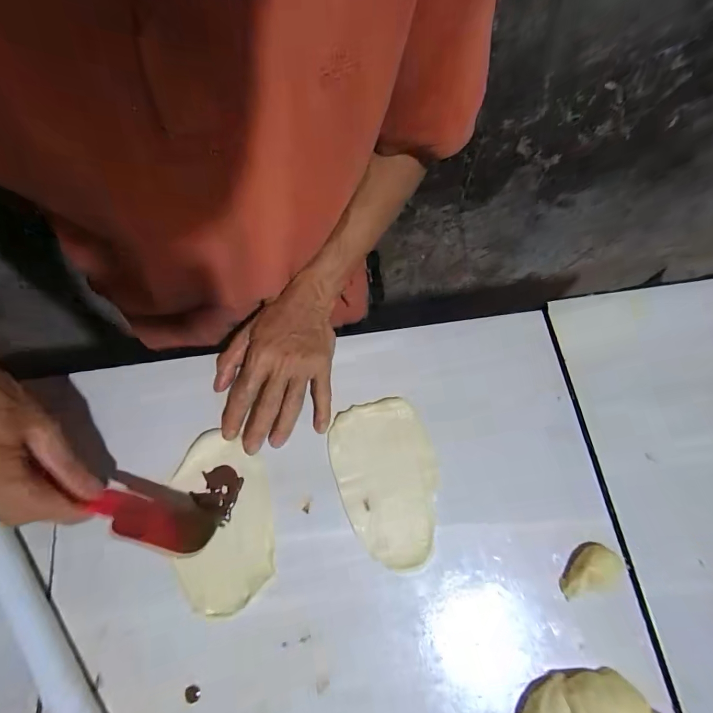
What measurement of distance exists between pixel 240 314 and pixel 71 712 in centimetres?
35.2

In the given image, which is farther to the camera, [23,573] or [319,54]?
[23,573]

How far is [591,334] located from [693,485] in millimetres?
191

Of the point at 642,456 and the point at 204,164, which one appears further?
the point at 642,456

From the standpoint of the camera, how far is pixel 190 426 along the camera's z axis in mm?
427

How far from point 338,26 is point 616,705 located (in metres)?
0.518

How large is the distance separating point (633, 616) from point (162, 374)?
507mm

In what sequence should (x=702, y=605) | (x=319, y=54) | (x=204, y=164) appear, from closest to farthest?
(x=319, y=54) → (x=204, y=164) → (x=702, y=605)

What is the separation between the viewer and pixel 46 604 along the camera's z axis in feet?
1.033

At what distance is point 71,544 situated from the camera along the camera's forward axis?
342 mm

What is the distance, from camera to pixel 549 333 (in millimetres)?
411

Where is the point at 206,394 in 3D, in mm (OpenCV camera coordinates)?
(-174, 44, 446)

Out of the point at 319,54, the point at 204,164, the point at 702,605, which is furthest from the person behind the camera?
the point at 702,605

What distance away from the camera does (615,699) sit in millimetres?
302

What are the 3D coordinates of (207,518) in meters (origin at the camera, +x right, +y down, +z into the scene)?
(-0.132, 0.144, 0.340)

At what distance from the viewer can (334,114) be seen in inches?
10.18

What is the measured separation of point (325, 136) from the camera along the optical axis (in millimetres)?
268

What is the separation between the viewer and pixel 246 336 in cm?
37.9

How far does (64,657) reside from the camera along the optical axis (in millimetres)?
304

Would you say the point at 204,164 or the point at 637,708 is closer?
the point at 204,164

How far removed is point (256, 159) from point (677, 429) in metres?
0.425

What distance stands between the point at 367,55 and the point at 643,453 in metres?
0.429

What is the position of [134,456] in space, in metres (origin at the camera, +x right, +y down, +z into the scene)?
(-0.223, 0.100, 0.386)
